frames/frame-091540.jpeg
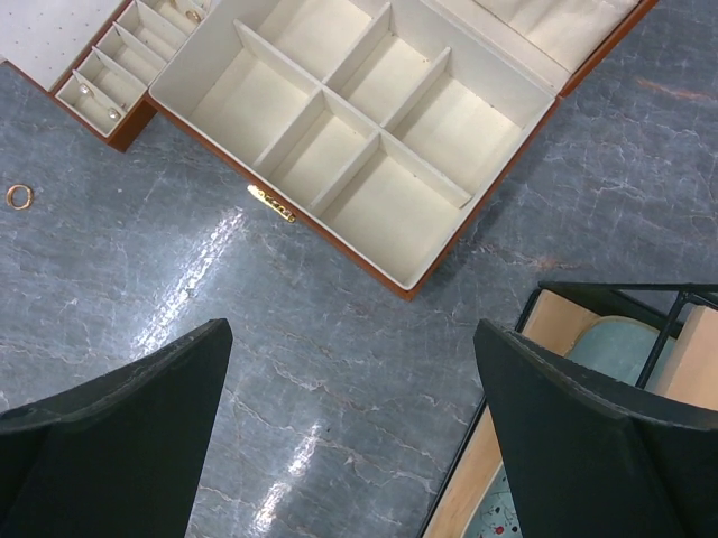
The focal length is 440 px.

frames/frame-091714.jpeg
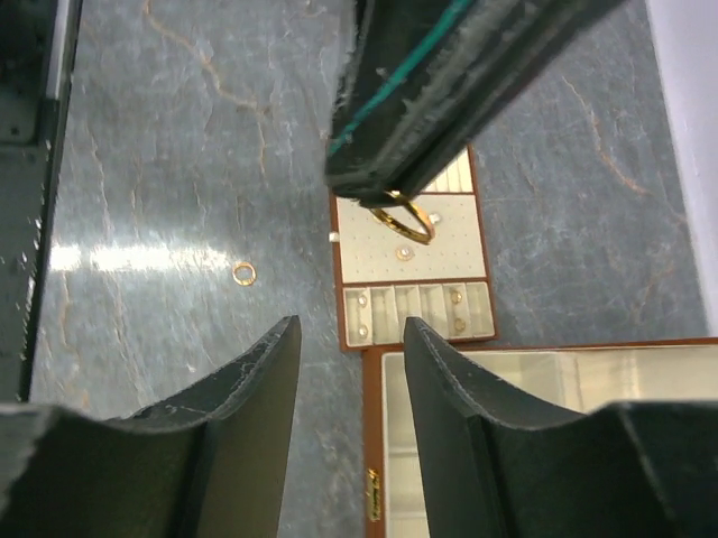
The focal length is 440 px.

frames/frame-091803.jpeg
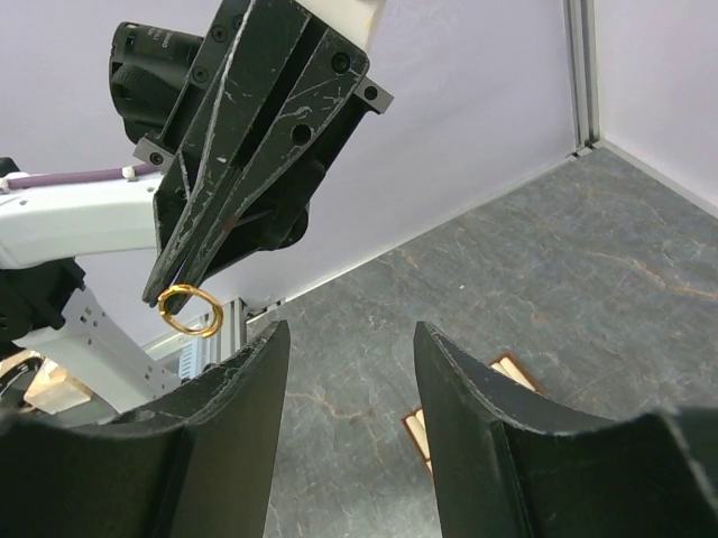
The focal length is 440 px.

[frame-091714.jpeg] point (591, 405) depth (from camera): 384 mm
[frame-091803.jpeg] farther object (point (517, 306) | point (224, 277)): point (224, 277)
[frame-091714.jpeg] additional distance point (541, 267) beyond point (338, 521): 100 mm
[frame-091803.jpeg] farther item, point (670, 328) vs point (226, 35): point (670, 328)
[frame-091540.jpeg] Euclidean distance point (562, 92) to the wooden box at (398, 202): 135 mm
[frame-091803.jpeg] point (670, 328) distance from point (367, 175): 491 mm
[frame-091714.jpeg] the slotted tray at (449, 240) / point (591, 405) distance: 196 mm
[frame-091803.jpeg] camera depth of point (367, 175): 764 mm
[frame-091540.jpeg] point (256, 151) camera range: 348 mm
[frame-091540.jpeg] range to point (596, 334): 298 mm
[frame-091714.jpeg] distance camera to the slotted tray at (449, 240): 441 mm
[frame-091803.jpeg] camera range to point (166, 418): 71 mm
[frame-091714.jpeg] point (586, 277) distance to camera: 493 mm
